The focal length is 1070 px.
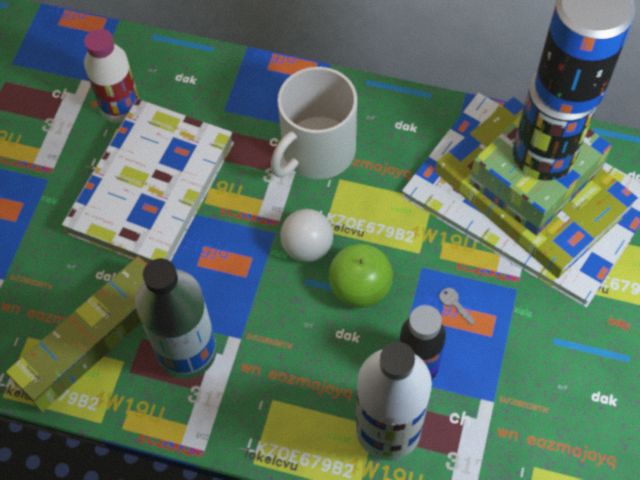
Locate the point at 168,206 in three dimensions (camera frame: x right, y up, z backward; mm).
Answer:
(-167, 37, -1176)

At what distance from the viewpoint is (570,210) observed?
1.146 metres

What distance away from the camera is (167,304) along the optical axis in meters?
0.971

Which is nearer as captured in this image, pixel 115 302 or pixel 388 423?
pixel 388 423

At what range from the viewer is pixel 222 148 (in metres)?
1.209

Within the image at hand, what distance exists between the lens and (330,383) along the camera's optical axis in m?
1.103

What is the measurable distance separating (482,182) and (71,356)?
46.5 centimetres

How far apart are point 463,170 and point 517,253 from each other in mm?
108

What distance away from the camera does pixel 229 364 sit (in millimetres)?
1115

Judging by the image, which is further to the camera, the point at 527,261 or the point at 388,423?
the point at 527,261

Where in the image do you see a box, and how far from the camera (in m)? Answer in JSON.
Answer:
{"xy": [80, 339], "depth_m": 1.089}

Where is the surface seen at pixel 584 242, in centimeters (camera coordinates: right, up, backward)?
(28.0, -0.3, -112.8)

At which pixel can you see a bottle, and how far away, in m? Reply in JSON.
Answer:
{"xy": [392, 401], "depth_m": 0.930}

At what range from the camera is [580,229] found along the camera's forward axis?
1135 millimetres

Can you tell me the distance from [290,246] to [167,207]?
0.493 feet

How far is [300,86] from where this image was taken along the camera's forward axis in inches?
46.64

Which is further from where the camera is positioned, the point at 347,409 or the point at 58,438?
the point at 58,438

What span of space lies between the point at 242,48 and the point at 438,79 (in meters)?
0.508

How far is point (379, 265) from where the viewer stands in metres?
1.100
